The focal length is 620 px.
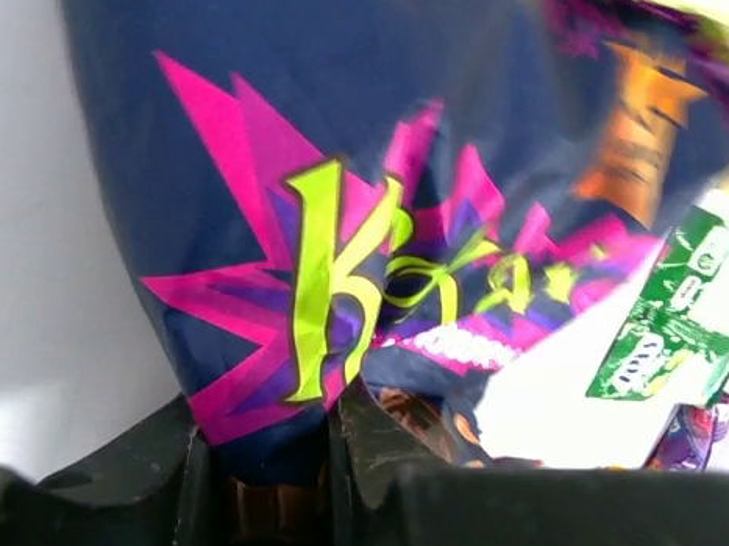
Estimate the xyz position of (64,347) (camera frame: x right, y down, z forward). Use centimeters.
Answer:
(-7.3, 1.8, 14.2)

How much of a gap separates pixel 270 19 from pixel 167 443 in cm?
6.8

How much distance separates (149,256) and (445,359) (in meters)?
0.085

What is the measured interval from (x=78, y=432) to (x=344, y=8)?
0.403 ft

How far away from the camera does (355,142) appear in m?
0.101

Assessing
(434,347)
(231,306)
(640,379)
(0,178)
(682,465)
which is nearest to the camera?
(231,306)

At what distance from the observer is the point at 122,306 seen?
0.491 feet

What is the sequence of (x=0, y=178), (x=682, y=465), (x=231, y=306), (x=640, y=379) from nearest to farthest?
(x=231, y=306) < (x=0, y=178) < (x=640, y=379) < (x=682, y=465)

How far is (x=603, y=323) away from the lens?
1.256 feet

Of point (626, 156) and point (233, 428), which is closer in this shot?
point (233, 428)

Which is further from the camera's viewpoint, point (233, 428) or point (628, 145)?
point (628, 145)

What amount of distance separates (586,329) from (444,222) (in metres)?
0.272

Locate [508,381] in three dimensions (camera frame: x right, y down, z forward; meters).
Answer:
(0.074, 0.057, 0.324)

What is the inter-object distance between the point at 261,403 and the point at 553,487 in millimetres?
72

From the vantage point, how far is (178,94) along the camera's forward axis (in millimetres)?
95

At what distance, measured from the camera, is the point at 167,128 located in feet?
0.313

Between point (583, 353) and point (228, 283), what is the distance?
32.6cm

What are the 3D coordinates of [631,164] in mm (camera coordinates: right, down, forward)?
(68, -28, 165)

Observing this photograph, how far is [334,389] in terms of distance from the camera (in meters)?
0.106

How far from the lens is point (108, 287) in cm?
14.5

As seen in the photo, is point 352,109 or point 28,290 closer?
point 352,109

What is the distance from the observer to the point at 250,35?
0.097 meters

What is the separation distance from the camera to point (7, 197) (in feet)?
0.397
